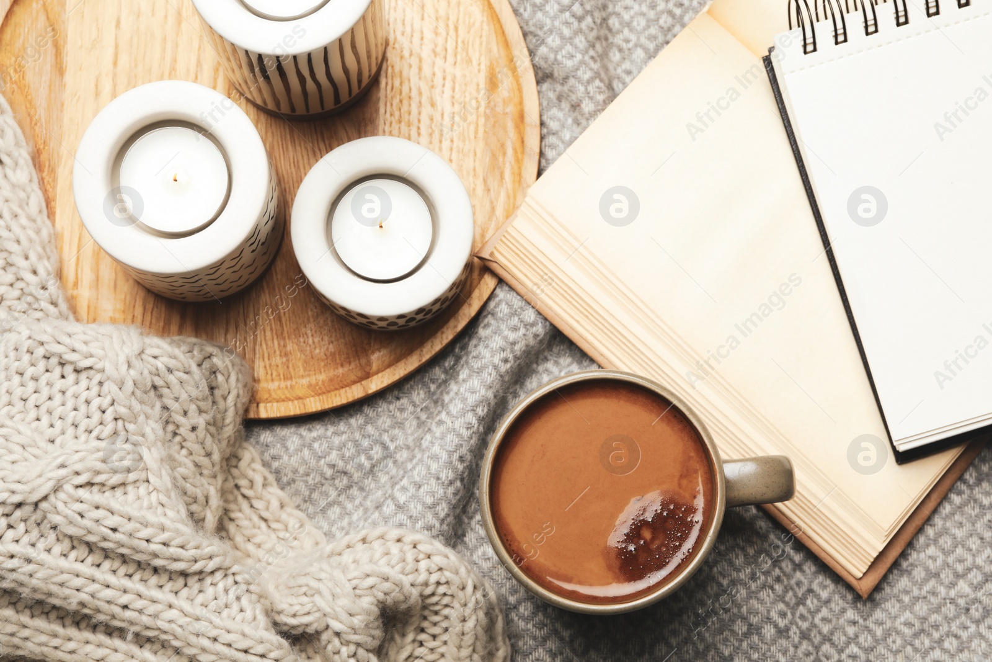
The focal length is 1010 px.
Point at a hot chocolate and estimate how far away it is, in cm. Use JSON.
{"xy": [602, 491], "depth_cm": 36.8}
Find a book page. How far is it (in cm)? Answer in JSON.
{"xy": [730, 268], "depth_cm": 42.4}
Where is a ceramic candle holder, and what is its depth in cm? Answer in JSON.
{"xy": [178, 192], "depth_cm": 37.9}
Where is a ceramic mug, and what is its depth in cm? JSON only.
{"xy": [726, 489], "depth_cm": 36.9}
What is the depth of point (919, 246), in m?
0.423
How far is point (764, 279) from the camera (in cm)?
42.3
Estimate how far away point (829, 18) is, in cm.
42.1
